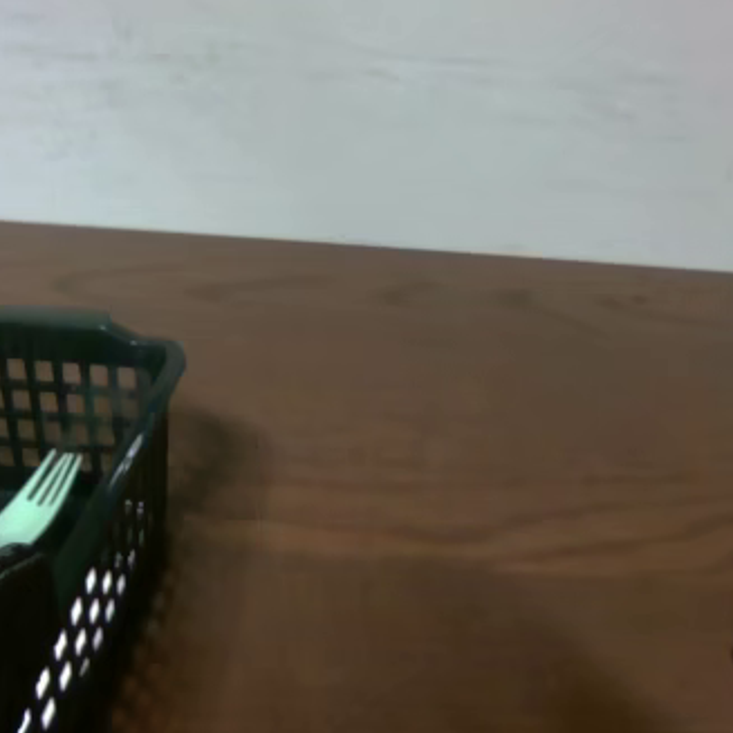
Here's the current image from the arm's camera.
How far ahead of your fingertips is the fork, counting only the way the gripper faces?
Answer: 17.4 cm
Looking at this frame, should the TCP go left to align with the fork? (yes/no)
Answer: yes
